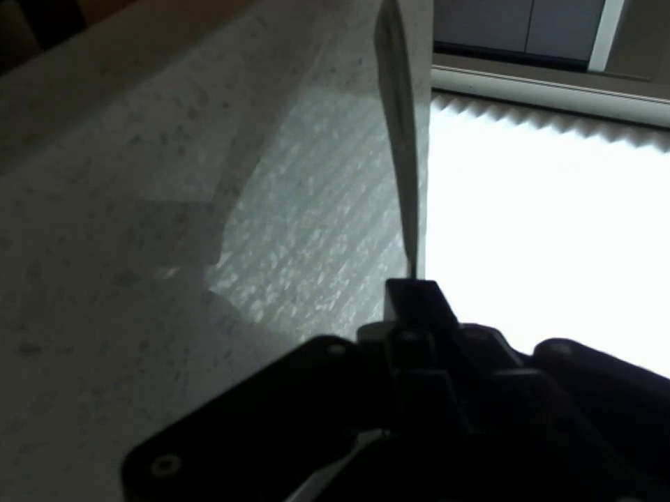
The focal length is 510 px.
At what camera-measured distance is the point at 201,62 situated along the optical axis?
11.7 centimetres

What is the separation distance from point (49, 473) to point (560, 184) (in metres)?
1.076

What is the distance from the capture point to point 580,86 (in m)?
1.130

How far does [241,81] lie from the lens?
0.131 meters

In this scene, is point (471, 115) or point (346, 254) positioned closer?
point (346, 254)

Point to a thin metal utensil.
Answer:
(400, 119)

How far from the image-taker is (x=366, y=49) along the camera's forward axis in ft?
0.588

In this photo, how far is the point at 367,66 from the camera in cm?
18.4

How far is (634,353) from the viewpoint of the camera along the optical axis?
0.831 m

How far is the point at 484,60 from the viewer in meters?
1.251

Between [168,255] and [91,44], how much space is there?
0.053m

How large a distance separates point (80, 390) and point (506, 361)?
9.7cm

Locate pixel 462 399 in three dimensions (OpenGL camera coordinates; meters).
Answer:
(0.028, -0.033, -0.113)

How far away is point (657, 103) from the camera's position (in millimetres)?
1063

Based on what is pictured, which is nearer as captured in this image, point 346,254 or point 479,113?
point 346,254

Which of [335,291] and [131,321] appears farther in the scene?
[335,291]

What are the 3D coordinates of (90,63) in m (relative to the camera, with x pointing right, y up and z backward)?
(-0.055, 0.042, -0.113)
